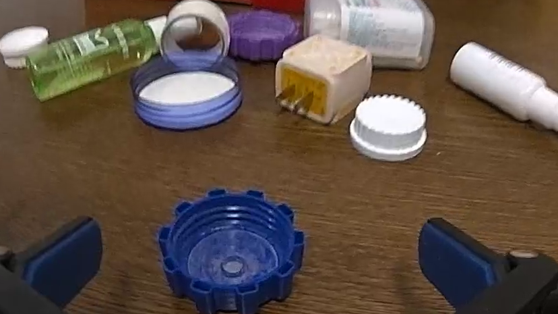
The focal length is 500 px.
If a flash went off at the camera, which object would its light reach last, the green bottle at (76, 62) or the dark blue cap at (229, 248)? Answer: the green bottle
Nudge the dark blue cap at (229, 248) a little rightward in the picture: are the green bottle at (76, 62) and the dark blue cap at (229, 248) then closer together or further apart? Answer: further apart
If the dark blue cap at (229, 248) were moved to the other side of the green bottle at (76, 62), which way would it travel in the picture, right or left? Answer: left
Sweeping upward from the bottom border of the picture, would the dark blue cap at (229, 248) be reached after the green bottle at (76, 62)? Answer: no
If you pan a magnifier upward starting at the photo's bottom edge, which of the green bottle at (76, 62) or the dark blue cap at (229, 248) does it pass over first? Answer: the dark blue cap
